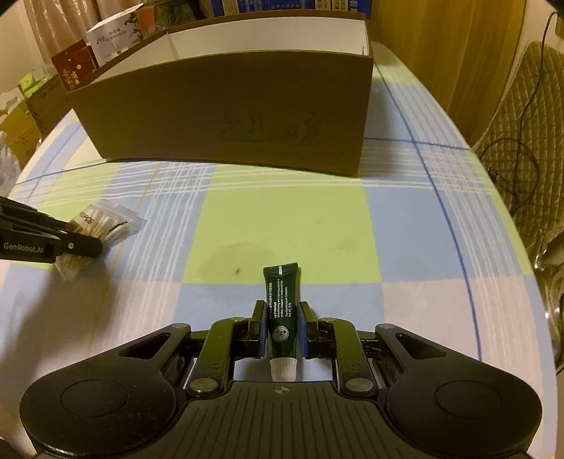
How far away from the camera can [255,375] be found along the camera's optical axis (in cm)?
13.7

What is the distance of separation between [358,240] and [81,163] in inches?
15.80

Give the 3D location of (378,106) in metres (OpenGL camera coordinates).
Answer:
(0.130, 0.167, -0.316)

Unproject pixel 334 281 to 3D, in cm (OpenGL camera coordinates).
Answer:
(3.6, -3.6, -18.1)

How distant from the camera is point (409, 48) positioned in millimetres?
521

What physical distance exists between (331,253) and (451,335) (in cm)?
10.8

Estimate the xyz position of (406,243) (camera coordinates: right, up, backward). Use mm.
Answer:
(99, -10, -194)

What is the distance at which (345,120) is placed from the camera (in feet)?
0.634

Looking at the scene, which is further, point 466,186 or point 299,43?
point 299,43

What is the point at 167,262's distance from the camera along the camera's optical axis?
0.200 m

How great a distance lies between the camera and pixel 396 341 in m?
0.074

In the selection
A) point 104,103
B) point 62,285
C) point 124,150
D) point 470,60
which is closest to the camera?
point 62,285

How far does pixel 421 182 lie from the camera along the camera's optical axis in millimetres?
233

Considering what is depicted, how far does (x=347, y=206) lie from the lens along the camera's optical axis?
0.221 meters

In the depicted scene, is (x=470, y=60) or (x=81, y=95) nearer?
(x=81, y=95)

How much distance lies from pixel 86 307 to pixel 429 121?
438 millimetres

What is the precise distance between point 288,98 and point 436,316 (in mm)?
193

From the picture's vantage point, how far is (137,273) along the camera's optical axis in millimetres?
196

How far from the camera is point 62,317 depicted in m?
0.171

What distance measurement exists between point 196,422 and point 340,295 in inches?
5.68

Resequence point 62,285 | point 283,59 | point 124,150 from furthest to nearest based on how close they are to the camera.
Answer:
point 124,150
point 62,285
point 283,59
